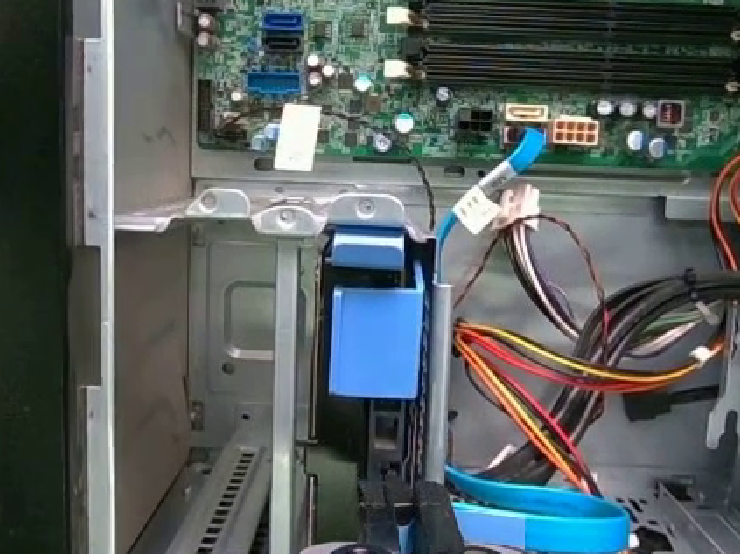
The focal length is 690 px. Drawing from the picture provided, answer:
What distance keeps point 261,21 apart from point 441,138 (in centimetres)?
9.0

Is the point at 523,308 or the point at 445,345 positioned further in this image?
the point at 523,308

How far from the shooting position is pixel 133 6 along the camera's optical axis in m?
0.213

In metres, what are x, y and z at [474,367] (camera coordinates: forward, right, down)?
(0.263, 0.040, 0.034)

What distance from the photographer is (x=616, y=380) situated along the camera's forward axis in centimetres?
24.5

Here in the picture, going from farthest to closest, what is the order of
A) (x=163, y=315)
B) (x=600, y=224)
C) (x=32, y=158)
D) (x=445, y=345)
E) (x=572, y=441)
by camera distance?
1. (x=600, y=224)
2. (x=163, y=315)
3. (x=572, y=441)
4. (x=445, y=345)
5. (x=32, y=158)

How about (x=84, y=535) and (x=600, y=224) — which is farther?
(x=600, y=224)

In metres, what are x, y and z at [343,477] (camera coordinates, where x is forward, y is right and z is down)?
(0.171, -0.006, 0.049)

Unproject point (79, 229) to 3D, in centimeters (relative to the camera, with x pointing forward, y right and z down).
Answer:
(14.8, -6.3, -1.0)

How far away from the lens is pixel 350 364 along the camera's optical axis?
0.532 ft

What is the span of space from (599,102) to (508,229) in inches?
2.49

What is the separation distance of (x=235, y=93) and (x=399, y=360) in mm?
163

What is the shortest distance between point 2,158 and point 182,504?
0.602 ft

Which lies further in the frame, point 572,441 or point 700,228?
point 700,228

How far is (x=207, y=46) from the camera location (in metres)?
0.278

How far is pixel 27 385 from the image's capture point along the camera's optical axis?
148 millimetres

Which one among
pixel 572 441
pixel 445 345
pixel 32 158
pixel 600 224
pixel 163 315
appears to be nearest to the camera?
pixel 32 158

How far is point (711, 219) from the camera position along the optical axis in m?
0.286

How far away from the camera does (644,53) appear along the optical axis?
279mm

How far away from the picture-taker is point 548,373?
0.805 feet

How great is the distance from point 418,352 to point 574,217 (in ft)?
0.547

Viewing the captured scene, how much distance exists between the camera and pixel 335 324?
16.0cm

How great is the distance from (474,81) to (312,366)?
0.162m
